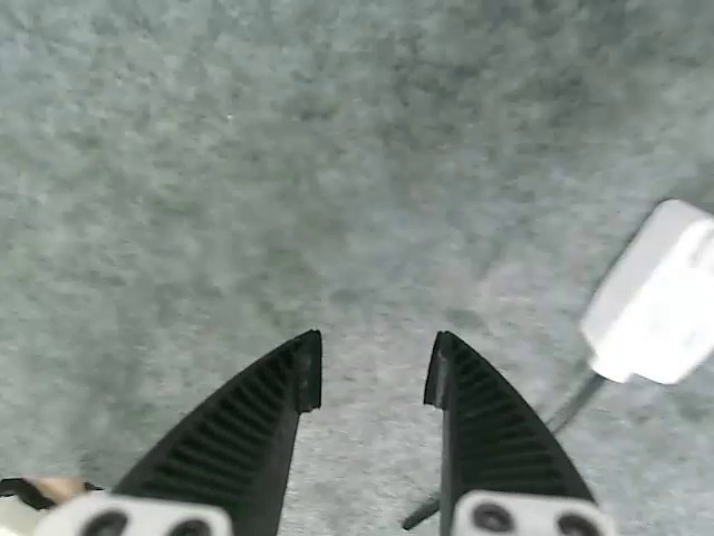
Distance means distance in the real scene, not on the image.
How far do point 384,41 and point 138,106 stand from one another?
0.073 meters

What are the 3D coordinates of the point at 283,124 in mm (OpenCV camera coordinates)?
(-20, -41, 149)

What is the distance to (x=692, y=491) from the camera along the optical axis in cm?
21.9

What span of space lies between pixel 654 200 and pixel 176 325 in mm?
167

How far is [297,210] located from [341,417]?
96 mm

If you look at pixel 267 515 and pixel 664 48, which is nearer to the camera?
pixel 267 515

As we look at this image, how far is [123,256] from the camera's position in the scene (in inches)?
6.98

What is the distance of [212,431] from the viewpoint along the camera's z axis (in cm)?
9.4

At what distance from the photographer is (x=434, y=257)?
169 mm

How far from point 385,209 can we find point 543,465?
9.2cm

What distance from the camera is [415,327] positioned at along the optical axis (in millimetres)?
185

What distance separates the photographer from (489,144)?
5.85 inches

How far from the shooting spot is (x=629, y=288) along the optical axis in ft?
0.517

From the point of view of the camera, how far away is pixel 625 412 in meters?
0.198

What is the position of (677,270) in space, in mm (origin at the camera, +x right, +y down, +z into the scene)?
(93, 2, 145)

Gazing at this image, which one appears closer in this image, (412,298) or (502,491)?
(502,491)

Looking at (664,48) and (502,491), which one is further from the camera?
(664,48)
